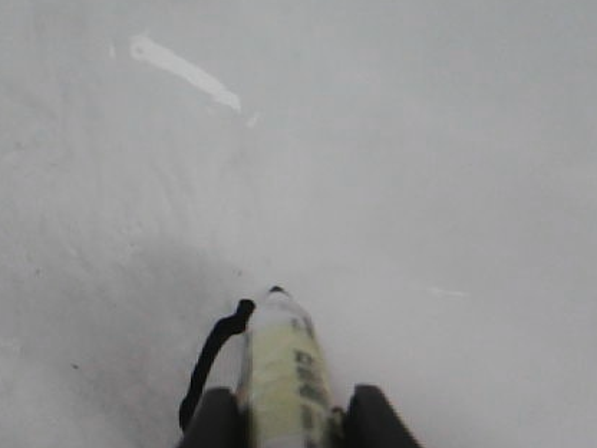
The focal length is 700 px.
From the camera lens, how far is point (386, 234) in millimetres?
179

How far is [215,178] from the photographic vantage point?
19.6cm

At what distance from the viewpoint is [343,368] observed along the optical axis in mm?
184

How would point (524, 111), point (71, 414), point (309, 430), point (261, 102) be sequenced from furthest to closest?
point (71, 414), point (261, 102), point (524, 111), point (309, 430)

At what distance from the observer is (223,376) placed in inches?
7.78

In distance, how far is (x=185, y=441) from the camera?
93 millimetres

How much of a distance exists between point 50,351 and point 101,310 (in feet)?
0.077

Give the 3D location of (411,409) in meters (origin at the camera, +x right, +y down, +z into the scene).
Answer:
(0.029, 0.048, 0.178)

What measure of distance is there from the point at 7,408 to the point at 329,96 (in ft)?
0.470

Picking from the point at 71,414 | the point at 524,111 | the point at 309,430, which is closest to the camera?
the point at 309,430

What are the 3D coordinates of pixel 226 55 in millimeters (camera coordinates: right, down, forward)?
(-20, -46, 193)

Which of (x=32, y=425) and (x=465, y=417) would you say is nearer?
(x=465, y=417)

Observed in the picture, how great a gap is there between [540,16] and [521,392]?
0.088 meters

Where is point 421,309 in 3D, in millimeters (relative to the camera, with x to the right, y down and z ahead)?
(31, 22, 177)

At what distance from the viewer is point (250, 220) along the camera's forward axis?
0.192 meters

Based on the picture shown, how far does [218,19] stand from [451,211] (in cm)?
8.2

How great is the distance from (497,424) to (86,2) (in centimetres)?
16.2

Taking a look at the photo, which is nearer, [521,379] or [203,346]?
[521,379]

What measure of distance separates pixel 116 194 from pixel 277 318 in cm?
6.8

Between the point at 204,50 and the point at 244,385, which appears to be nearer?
the point at 244,385

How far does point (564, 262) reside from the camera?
0.539 feet

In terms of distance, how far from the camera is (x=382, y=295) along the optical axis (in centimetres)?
18.0

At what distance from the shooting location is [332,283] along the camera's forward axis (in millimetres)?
185
